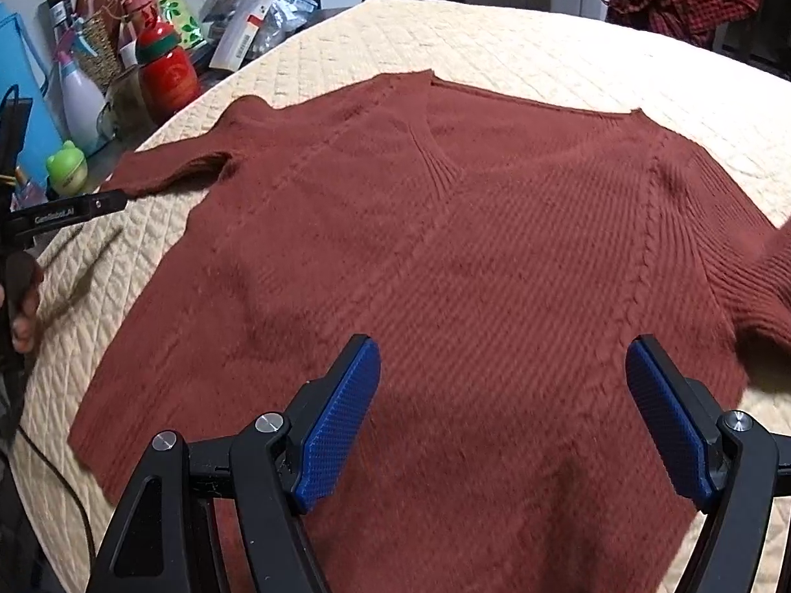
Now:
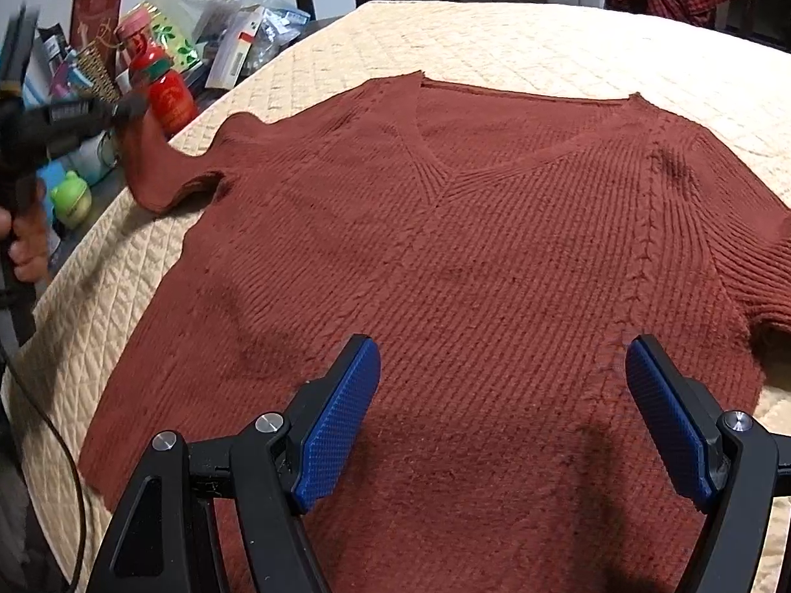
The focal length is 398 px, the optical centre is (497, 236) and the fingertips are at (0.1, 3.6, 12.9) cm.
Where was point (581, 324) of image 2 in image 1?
[583, 321]
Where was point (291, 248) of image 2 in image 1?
[301, 233]
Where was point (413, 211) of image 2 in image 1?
[424, 206]
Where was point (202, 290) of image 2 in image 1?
[208, 268]
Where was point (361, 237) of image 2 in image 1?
[372, 226]
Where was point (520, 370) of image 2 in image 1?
[527, 359]
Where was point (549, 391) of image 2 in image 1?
[554, 380]
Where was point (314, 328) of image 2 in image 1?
[327, 311]
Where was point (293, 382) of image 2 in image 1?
[304, 364]
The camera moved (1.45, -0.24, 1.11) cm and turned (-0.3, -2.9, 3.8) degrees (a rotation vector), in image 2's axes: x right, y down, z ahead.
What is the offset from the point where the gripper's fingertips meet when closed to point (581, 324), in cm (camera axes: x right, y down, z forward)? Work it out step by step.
Same point in image 1: (583, 321)
Lens distortion: small
Corrected for the turn = (583, 321) rotated by (0.3, 2.9, -3.8) degrees = (610, 313)
Disparity in x = 610 - 581 = 29 px
Pixels from centre = 610 - 497 = 113 px
Depth = (focal length * move right - pixels from centre * move ahead) / disparity = (398 * 1.45 - 113 * 1.11) / 29 = (577.1 - 125.43) / 29 = 451.67 / 29 = 15.6 cm
Right of the camera ~ 3.4 cm
Down from the camera ~ 3.6 cm
Offset = (right, down, depth) - fingertips = (3.4, 3.6, 15.6) - (0.1, 3.6, 12.9) = (3.3, 0.0, 2.7) cm
Between the fingers? no
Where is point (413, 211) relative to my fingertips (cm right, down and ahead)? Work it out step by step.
Same point in image 1: (424, 206)
Lens distortion: small
Corrected for the turn = (424, 206) rotated by (0.3, 2.9, -3.8) degrees = (443, 208)
Disparity in x = 443 - 413 = 30 px
Pixels from centre = 443 - 497 = -54 px
Depth = (focal length * move right - pixels from centre * move ahead) / disparity = (398 * 1.45 - (-54) * 1.11) / 30 = (577.1 - (-59.94)) / 30 = 637.04 / 30 = 21.2 cm
Right of the camera = (x - centre x) * depth / focal length = (413 - 497) * 21.2 / 398 = -4.5 cm
Down from the camera = (y - centre y) * depth / focal length = (211 - 236) * 21.2 / 398 = -1.3 cm
Offset = (right, down, depth) - fingertips = (-4.5, -1.3, 21.2) - (0.1, 3.6, 12.9) = (-4.6, -4.9, 8.3) cm
Between the fingers? no
